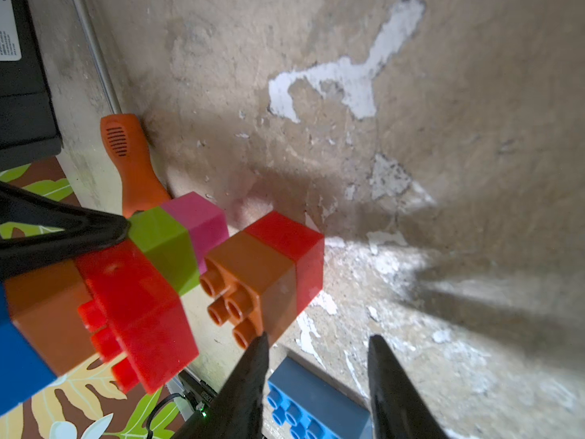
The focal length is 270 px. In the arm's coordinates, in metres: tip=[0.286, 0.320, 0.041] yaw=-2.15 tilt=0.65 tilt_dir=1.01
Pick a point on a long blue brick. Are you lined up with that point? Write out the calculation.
Long blue brick: at (320, 414)
Where the gripper would land, going straight down: (360, 294)
Error right in the image ≈ -0.010 m
Error up in the image ≈ -0.081 m
Image right, in the arm's axes = (cos(yaw), sin(yaw)) = (cos(-2.15), sin(-2.15)) = (-0.547, -0.837)
Image up, in the arm's axes = (-sin(yaw), cos(yaw)) = (0.837, -0.547)
Move = error right × image right + error up × image up = -0.010 × (-0.547, -0.837) + (-0.081) × (0.837, -0.547) = (-0.062, 0.053) m
Goal = tip + move = (0.286, 0.320) + (-0.062, 0.053) = (0.224, 0.373) m
Length of the move = √((-0.062)² + 0.053²) = 0.082 m
Lined up (within 0.02 m)? 0.082 ≥ 0.02, so no
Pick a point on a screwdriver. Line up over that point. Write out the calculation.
Screwdriver: at (144, 194)
Where the gripper would land, going straight down: (360, 294)
Error right in the image ≈ -0.156 m
Error up in the image ≈ 0.006 m
Image right, in the arm's axes = (cos(yaw), sin(yaw)) = (cos(-2.15), sin(-2.15)) = (-0.547, -0.837)
Image up, in the arm's axes = (-sin(yaw), cos(yaw)) = (0.837, -0.547)
Move = error right × image right + error up × image up = -0.156 × (-0.547, -0.837) + 0.006 × (0.837, -0.547) = (0.090, 0.127) m
Goal = tip + move = (0.286, 0.320) + (0.090, 0.127) = (0.376, 0.447) m
Length of the move = √(0.090² + 0.127²) = 0.156 m
Lined up before the move (within 0.02 m)? 0.156 ≥ 0.02, so no
